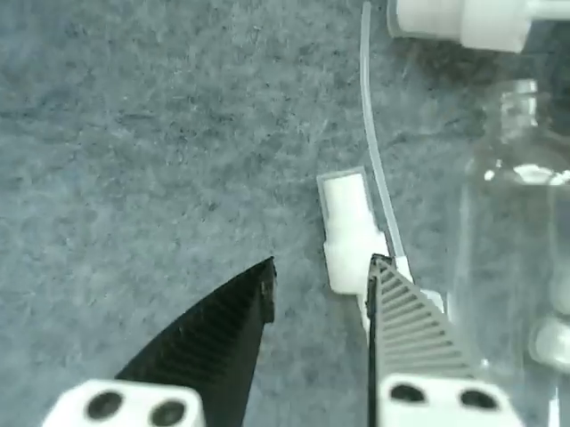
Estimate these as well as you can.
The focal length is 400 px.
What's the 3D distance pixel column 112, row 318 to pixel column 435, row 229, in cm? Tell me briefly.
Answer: roughly 13.3cm
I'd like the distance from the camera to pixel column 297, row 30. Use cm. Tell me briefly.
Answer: Looks like 14.5cm.
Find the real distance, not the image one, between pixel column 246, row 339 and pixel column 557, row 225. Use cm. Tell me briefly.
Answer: I get 12.2cm.
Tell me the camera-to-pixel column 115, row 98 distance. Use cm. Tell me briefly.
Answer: 15.3cm, roughly.
